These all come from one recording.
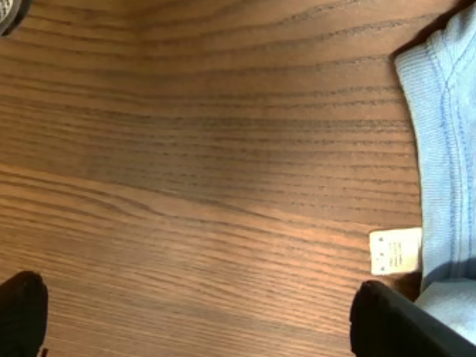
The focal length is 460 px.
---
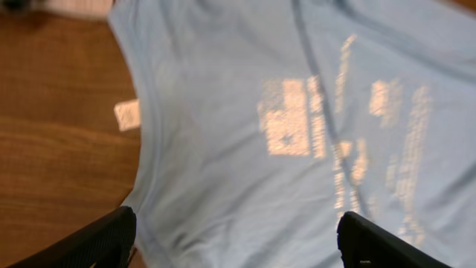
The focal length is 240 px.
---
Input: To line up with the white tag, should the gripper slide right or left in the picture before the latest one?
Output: right
